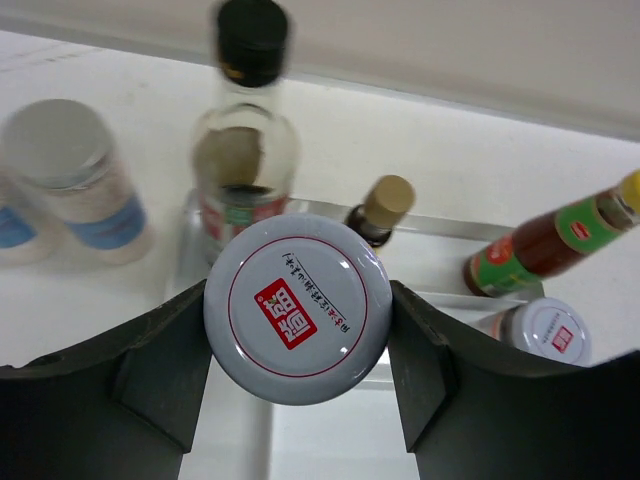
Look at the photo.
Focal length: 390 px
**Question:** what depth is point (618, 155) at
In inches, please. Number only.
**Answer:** 21.1

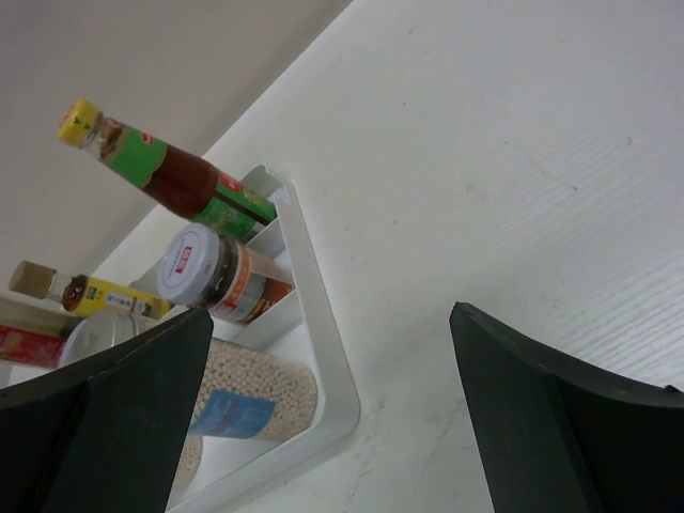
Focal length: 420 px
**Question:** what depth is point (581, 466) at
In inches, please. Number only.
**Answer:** 2.6

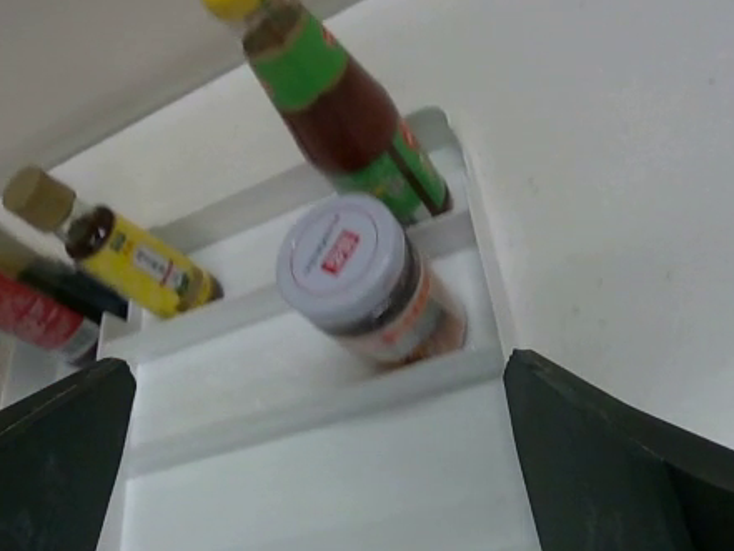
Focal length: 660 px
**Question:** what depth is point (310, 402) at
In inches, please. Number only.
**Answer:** 13.7

